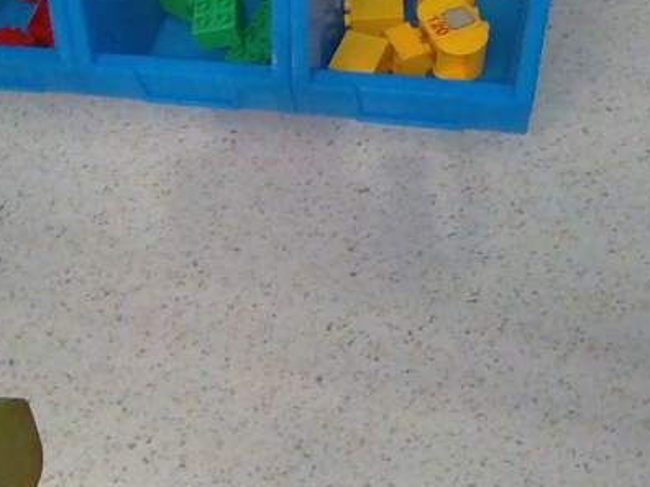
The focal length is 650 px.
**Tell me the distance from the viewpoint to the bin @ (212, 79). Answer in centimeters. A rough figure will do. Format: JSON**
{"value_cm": 42}

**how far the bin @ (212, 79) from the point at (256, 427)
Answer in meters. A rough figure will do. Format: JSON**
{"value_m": 0.22}

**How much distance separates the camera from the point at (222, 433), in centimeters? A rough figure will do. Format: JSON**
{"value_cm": 37}

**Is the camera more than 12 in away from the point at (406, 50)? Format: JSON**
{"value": true}

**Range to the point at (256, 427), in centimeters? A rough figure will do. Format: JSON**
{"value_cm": 37}

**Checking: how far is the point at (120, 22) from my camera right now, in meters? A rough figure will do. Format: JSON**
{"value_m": 0.47}

